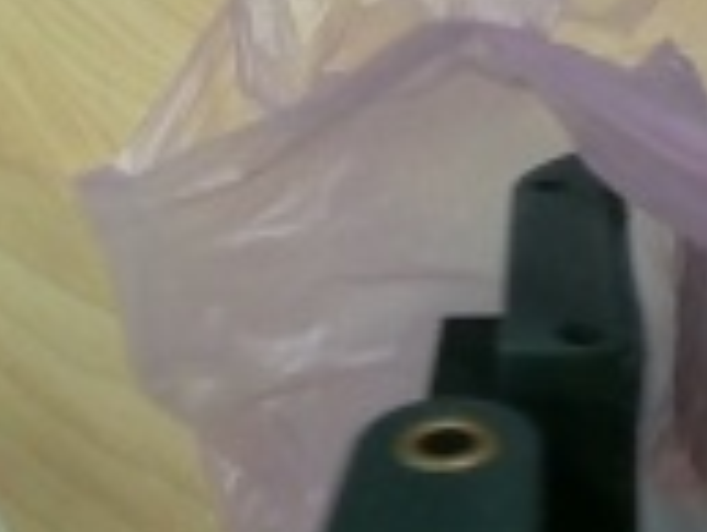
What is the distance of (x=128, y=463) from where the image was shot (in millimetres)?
301

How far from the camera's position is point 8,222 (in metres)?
0.35

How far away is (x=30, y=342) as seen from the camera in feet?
1.07

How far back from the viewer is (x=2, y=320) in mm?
330

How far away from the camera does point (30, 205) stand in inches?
13.86

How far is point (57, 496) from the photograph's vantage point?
29.9cm

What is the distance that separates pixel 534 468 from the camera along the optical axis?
0.07m

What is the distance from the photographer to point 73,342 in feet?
1.06
